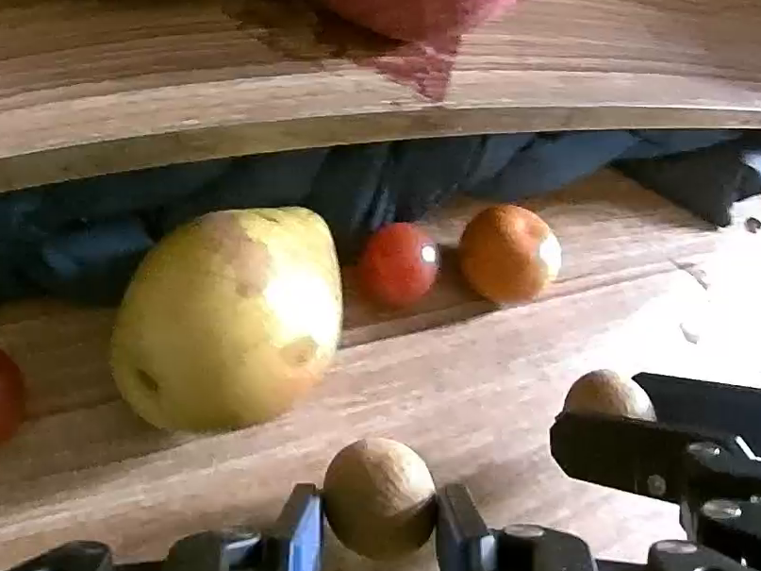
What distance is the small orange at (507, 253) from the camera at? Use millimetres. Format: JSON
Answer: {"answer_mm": 212}
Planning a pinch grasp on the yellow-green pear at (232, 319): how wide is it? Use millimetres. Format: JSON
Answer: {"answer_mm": 54}
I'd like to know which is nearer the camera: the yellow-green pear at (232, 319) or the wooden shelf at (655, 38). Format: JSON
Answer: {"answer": "yellow-green pear"}
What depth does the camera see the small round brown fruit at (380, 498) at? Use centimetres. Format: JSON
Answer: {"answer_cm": 14.2}
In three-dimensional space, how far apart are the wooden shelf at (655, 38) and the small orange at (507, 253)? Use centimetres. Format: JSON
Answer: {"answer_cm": 10.6}
